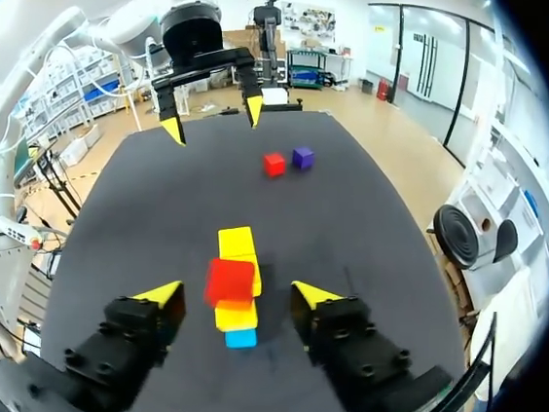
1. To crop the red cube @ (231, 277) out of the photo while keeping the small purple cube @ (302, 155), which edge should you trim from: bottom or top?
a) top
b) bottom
b
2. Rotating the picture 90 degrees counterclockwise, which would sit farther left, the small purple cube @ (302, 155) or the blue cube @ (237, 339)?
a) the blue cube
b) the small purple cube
b
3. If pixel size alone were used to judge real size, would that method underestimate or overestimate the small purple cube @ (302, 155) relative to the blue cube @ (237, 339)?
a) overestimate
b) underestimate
b
